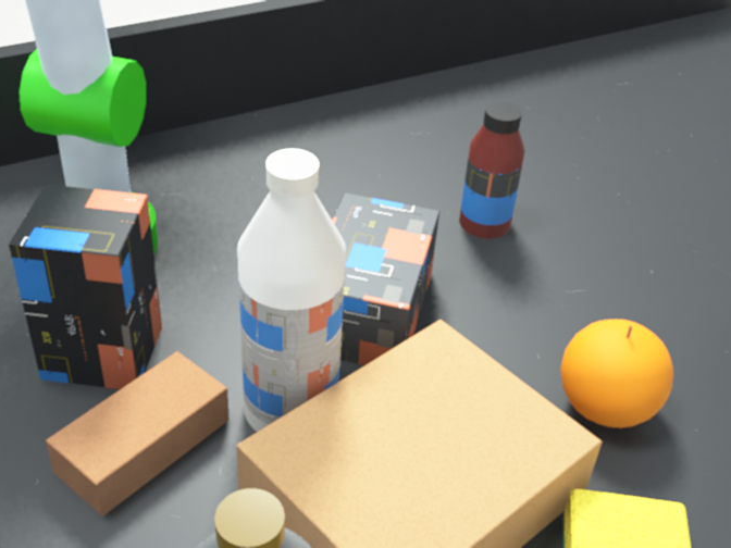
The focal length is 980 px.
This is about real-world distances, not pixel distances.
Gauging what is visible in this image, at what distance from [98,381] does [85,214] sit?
12.6cm

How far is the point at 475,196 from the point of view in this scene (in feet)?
2.74

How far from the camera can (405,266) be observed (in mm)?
720

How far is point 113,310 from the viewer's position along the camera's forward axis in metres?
0.65

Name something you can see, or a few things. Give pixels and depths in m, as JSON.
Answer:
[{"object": "bottle", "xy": [289, 294], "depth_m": 0.585}, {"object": "box", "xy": [421, 453], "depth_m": 0.604}]

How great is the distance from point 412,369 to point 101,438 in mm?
206

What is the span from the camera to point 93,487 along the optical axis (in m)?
0.61

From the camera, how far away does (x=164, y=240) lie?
0.83m

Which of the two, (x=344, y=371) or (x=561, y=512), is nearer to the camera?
(x=561, y=512)

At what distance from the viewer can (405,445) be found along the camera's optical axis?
60.8cm

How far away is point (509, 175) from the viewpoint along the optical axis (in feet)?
2.68

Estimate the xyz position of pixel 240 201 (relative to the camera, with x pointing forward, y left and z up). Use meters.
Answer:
(0.879, 0.111, 0.065)

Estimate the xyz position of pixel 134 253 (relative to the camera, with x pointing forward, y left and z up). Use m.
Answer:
(0.653, 0.154, 0.013)

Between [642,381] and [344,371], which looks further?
[344,371]

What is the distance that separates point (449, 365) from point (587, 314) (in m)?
0.18

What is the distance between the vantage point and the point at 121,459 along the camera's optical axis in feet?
2.02

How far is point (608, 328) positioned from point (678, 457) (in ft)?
0.34
